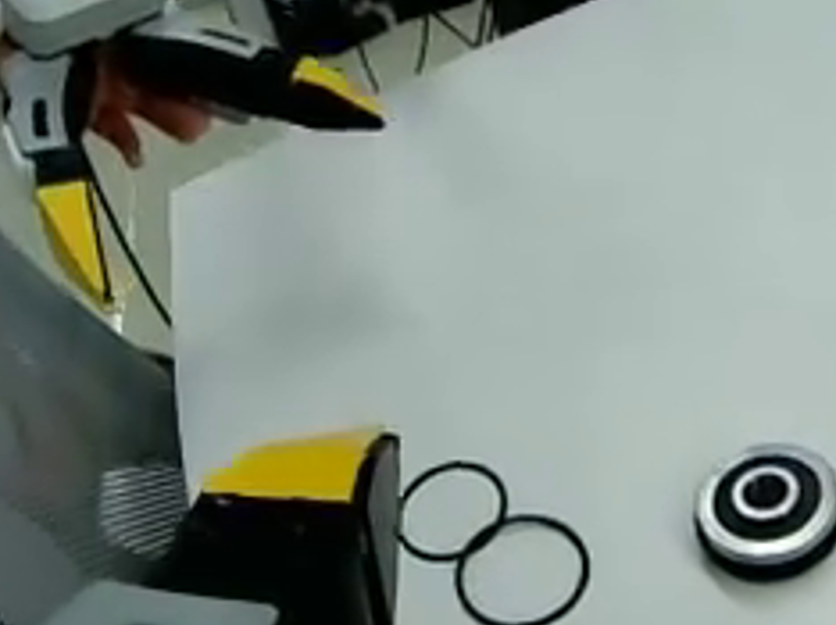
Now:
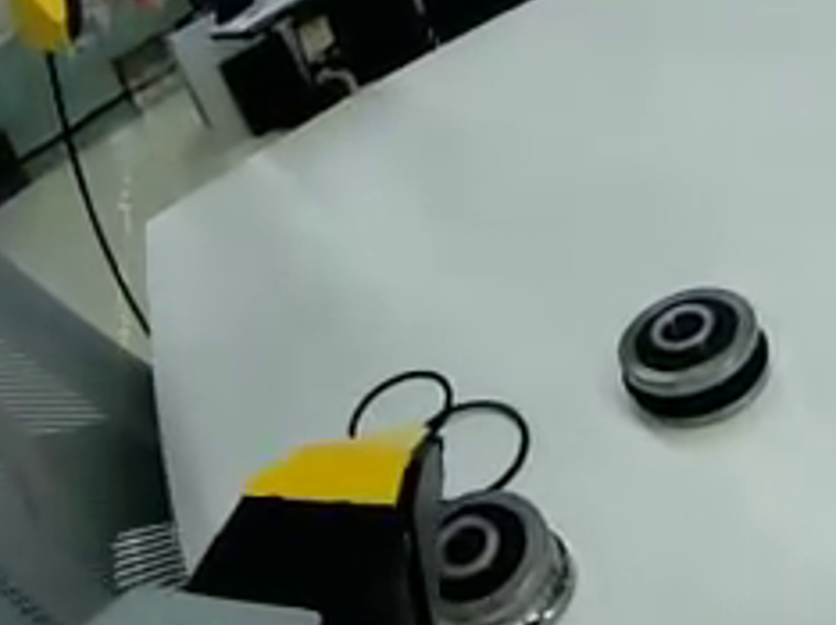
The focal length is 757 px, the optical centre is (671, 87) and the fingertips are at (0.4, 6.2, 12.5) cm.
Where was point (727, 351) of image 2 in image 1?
[808, 524]
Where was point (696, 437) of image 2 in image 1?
[768, 602]
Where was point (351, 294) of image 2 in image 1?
[386, 320]
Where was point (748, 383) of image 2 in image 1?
[824, 553]
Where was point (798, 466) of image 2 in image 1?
out of view
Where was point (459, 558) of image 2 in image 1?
out of view
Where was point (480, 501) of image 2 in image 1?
out of view
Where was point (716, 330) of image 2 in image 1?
[799, 501]
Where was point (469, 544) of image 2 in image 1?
out of view
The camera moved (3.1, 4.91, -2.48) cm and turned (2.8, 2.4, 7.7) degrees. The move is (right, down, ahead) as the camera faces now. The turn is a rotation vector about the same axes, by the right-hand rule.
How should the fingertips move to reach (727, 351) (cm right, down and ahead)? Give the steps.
Match in image 1: (808, 524)
Lens distortion: too large to triangulate
Depth by eye ≈ 19.9 cm
Right of the camera ≈ 1.5 cm
Down from the camera ≈ 7.3 cm
From the fingertips = (right, down, depth) - fingertips = (1.5, 7.3, 19.9) - (0.4, 6.2, 12.5) = (1.1, 1.1, 7.4) cm
Between the fingers? no
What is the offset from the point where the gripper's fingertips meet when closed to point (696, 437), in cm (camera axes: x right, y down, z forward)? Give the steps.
Match in image 1: (768, 602)
Lens distortion: too large to triangulate
Depth by eye ≈ 19.4 cm
Right of the camera ≈ 0.7 cm
Down from the camera ≈ 9.7 cm
From the fingertips = (right, down, depth) - fingertips = (0.7, 9.7, 19.4) - (0.4, 6.2, 12.5) = (0.3, 3.5, 6.9) cm
Between the fingers? no
